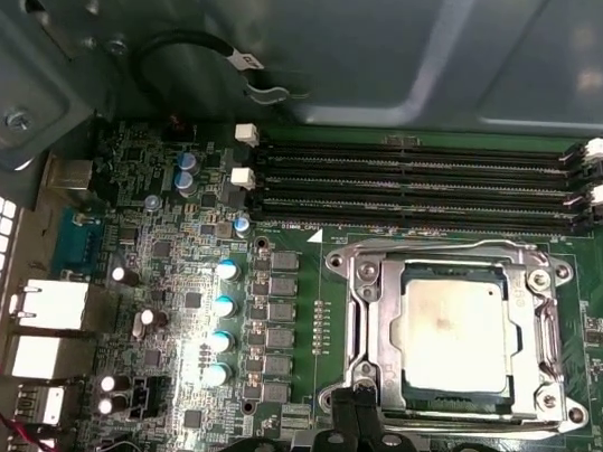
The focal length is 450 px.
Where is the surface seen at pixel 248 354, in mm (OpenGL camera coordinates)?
(-21, -52, -178)

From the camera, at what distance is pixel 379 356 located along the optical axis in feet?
0.56

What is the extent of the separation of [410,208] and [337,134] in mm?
47

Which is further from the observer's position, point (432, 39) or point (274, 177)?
point (274, 177)

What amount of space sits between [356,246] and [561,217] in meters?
0.09

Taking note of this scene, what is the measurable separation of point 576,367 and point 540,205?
67 millimetres

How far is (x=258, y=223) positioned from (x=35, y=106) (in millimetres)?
93

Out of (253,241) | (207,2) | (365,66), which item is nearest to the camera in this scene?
(207,2)

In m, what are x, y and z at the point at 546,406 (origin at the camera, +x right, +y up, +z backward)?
(0.092, -0.068, -0.164)

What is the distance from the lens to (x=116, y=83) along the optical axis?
6.78 inches

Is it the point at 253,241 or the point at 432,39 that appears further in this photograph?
the point at 253,241

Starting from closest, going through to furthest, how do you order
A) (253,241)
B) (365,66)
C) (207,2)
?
(207,2) → (365,66) → (253,241)

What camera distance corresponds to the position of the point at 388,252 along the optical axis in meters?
0.19

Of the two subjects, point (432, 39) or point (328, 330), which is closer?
point (432, 39)

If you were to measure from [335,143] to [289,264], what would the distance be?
0.195 ft

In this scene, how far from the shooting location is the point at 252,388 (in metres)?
0.17

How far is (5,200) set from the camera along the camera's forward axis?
153mm

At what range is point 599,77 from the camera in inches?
6.39

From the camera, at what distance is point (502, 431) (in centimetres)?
16.5

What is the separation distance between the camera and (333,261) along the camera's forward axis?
0.19 metres

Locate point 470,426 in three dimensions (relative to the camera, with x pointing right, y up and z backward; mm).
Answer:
(64, -77, -166)

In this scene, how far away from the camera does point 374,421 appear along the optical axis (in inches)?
4.75
